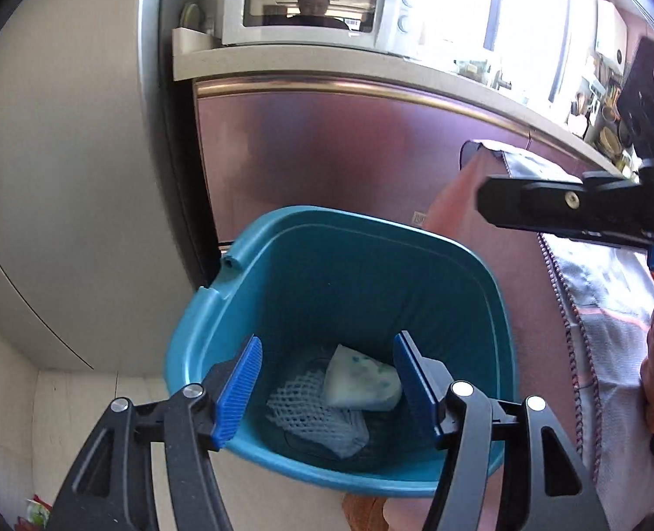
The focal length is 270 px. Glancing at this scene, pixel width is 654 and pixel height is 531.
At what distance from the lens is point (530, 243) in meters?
0.152

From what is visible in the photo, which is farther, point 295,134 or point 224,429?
point 295,134

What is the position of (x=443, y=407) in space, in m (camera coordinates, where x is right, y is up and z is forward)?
(0.035, -0.042, 0.066)

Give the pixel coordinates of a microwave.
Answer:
(306, 13)

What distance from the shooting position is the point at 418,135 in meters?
0.417

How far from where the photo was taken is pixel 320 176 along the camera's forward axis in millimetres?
441

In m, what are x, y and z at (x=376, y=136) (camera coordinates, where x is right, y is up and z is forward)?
(0.083, 0.215, 0.407)

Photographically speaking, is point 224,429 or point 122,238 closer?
point 224,429

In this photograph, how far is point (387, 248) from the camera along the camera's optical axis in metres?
0.197

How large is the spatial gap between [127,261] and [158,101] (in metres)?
0.245

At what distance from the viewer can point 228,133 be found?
1.138ft

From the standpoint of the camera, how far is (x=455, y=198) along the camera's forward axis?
13.52 inches

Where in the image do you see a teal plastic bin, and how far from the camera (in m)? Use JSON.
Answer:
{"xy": [280, 248], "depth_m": 0.197}

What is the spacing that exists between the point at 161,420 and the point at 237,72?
0.390 meters

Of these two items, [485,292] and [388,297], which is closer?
[485,292]

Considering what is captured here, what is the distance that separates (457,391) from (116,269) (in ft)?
1.536

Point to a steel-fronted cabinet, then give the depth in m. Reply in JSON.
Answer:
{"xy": [346, 152], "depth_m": 0.418}

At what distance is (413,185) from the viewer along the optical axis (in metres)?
0.496

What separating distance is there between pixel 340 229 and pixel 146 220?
28.1 centimetres

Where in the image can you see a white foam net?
(311, 416)

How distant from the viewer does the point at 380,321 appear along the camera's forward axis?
9.41 inches
